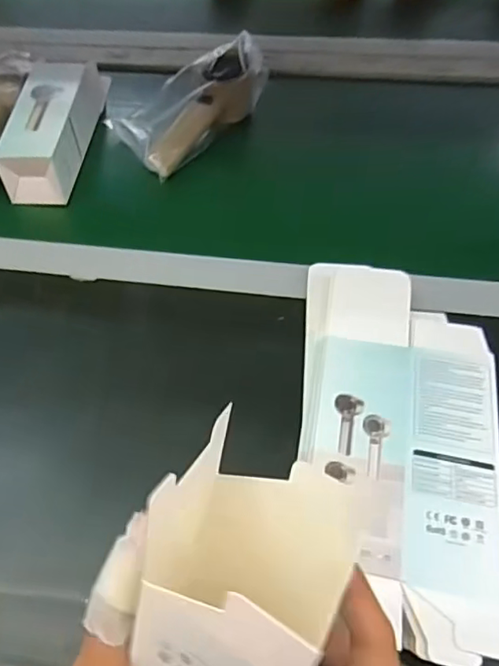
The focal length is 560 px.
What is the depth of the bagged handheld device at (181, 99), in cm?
60.1
